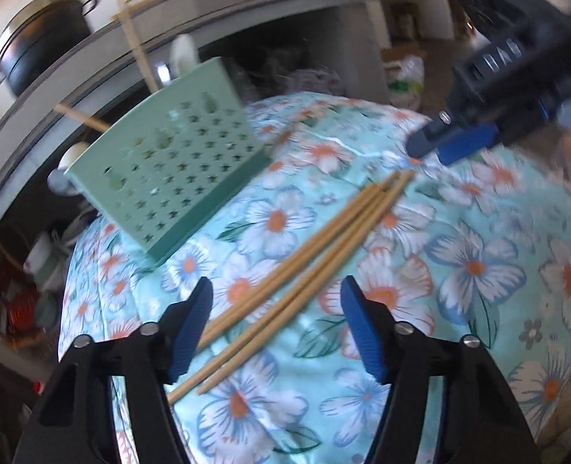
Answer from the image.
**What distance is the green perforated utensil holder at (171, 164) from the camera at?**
21.4 centimeters

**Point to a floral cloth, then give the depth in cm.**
(476, 264), 12.6 centimeters

